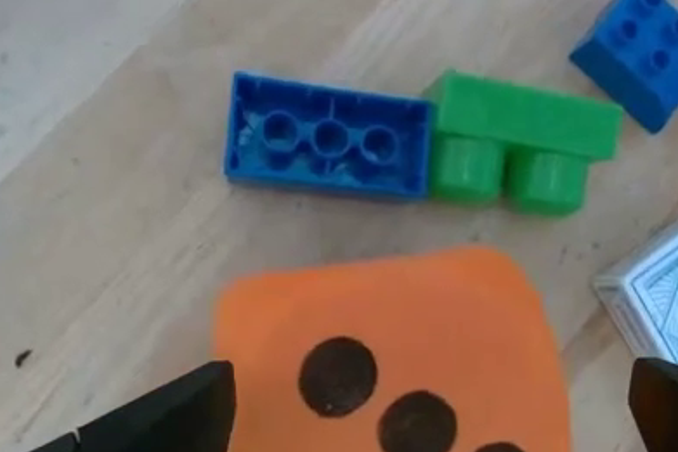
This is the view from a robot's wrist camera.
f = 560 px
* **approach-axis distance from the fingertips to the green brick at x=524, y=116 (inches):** 4
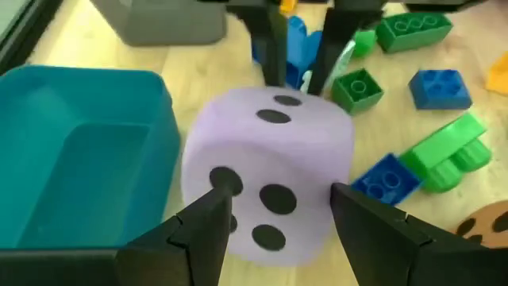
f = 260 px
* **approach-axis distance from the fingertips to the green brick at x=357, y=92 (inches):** 5
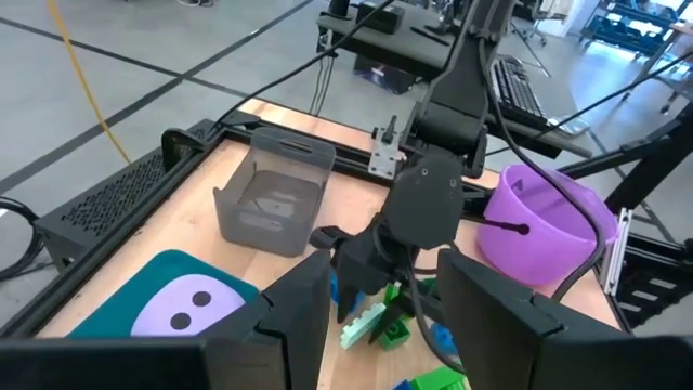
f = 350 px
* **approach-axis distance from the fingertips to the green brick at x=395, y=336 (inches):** 10
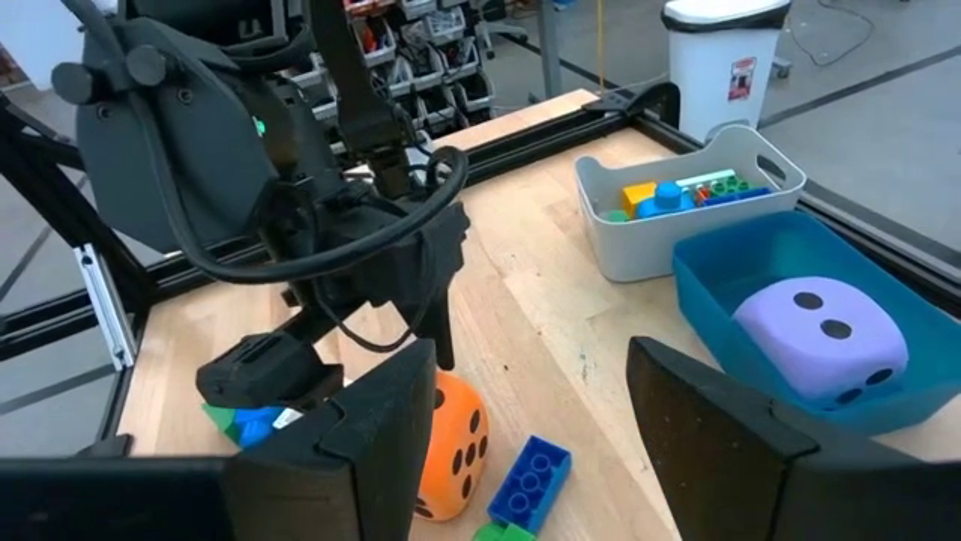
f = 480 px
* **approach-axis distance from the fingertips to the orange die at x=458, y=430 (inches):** 7
